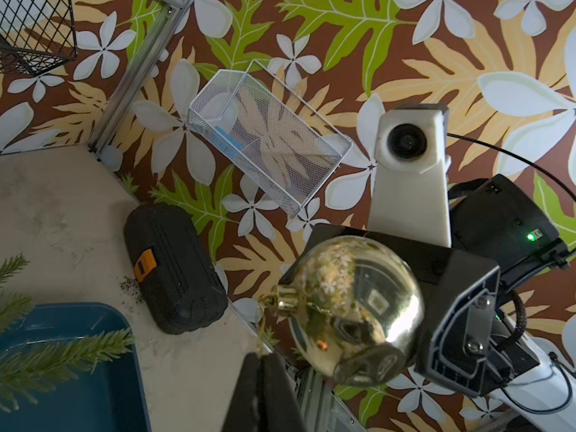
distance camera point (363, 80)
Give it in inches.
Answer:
about 23.8 inches
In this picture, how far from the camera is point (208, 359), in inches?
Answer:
about 24.3 inches
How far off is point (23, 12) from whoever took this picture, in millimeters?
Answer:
about 401 millimeters
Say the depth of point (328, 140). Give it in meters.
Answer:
about 0.650 meters
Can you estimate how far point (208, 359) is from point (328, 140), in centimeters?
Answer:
about 45.2 centimeters
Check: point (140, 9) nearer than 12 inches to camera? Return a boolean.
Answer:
false
